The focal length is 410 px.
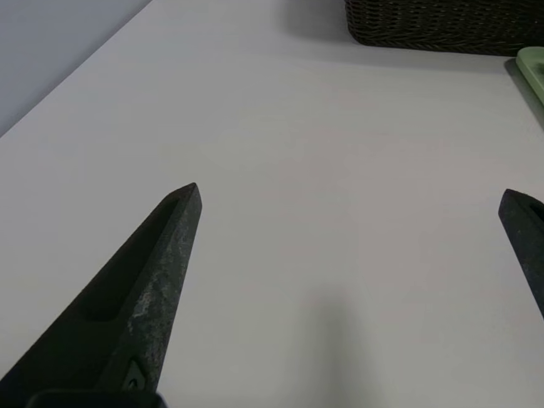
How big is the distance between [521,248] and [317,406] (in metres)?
0.107

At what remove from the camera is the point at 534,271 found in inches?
3.81

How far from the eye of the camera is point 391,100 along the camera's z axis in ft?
1.137

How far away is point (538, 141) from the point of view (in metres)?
0.300

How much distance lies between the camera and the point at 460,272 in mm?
211

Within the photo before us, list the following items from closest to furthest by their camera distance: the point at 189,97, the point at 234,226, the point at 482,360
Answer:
1. the point at 482,360
2. the point at 234,226
3. the point at 189,97

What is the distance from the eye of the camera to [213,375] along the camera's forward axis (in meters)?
0.177

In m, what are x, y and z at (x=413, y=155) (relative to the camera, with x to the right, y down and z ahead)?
(0.105, -0.036, 0.289)

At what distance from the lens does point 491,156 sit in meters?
0.286

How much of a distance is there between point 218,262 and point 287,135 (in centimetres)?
12.8

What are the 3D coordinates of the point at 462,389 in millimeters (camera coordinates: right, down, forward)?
(83, 81, 165)

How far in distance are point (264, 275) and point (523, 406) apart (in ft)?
0.438

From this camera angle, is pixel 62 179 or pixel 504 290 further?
pixel 62 179

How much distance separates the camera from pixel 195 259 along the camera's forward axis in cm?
22.5

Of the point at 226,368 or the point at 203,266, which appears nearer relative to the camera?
the point at 226,368

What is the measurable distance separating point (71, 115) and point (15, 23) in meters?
0.076

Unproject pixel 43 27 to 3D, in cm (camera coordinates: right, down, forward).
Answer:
(-18.6, -14.5, 35.5)

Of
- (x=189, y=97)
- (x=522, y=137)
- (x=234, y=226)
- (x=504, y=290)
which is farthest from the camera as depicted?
(x=189, y=97)

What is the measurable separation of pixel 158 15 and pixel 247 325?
0.427 meters

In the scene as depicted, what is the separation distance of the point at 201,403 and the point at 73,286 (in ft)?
0.307

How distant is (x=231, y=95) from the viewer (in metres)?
0.355

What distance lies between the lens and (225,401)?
0.168 m
